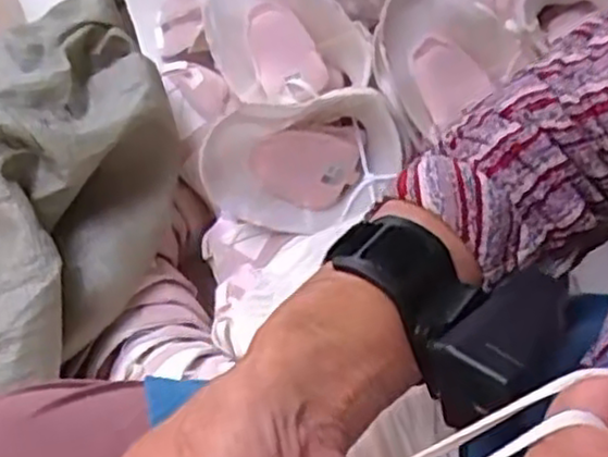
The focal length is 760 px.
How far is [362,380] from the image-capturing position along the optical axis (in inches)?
10.56

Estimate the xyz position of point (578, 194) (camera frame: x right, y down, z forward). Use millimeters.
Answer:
(116, -15, 323)

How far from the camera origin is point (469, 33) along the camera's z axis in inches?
31.53

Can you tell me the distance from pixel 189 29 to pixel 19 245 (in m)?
0.622

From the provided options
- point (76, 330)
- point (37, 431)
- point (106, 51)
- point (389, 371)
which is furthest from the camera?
point (106, 51)

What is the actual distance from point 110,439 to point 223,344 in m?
0.422

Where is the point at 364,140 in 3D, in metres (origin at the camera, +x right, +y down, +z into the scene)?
(0.066, -0.095, 0.827)

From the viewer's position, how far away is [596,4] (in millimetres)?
897

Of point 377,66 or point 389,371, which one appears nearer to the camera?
point 389,371

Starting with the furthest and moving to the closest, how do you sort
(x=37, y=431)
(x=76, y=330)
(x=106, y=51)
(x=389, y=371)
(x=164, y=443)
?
(x=106, y=51) > (x=76, y=330) > (x=37, y=431) > (x=389, y=371) > (x=164, y=443)

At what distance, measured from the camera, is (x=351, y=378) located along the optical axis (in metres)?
0.264

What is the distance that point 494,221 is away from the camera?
12.07 inches

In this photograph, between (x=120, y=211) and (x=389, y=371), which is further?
(x=120, y=211)

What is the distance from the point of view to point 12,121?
2.231 feet

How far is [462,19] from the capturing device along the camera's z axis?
31.32 inches

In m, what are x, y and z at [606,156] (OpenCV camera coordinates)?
(0.129, -0.031, 0.325)

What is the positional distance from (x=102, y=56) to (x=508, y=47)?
43.2cm

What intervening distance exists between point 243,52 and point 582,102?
1.925 feet

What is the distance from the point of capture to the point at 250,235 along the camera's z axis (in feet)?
2.569

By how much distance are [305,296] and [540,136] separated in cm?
12.5

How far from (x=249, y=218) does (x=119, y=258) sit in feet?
0.439

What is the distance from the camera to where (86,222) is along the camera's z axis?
74.0 cm

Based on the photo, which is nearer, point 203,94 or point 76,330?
point 76,330
